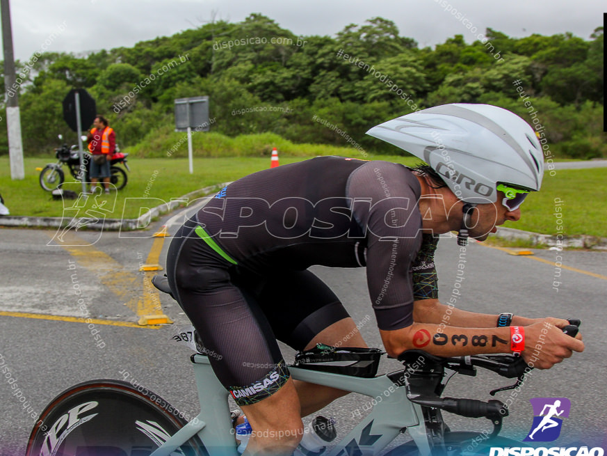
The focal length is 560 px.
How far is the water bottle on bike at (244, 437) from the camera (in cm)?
222.3
